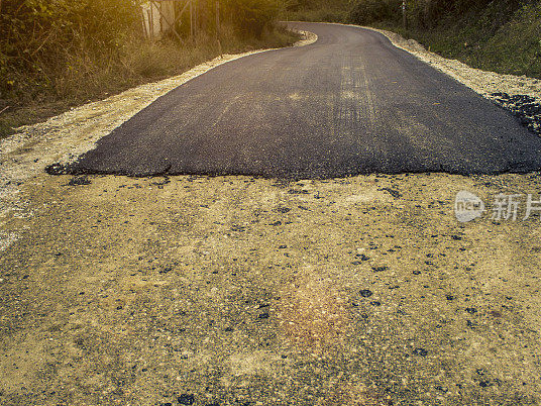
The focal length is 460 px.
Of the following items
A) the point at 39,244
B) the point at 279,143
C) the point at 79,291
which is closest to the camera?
the point at 79,291

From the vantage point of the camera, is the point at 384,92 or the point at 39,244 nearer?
the point at 39,244

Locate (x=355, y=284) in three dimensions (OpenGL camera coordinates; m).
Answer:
(0.53, -0.50, -2.82)

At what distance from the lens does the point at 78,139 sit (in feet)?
18.4

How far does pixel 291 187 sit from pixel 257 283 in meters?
1.52

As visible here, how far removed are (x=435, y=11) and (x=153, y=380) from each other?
80.5ft

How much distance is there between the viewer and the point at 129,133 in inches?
225

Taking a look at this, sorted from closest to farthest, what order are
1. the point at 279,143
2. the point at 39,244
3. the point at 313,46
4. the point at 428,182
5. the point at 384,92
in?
the point at 39,244 → the point at 428,182 → the point at 279,143 → the point at 384,92 → the point at 313,46

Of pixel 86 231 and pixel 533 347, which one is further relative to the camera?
pixel 86 231

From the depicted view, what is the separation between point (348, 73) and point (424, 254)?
714cm

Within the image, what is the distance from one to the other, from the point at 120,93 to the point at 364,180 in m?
5.80

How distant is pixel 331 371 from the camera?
2.19 metres

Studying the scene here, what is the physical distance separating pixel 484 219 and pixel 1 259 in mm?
3579

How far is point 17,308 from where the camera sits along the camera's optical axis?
2.72 metres

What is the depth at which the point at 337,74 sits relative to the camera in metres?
9.44

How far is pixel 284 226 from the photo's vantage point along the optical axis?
11.6 ft

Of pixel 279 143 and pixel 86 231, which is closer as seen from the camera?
pixel 86 231

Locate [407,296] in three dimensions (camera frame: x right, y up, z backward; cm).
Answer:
(81, -55, -269)

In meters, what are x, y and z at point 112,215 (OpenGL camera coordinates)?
(-1.31, -0.11, -3.80)

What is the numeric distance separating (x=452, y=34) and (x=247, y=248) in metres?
18.3

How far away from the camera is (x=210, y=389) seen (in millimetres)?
2119

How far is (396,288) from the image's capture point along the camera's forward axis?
2763 mm

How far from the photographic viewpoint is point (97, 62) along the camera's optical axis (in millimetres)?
9573
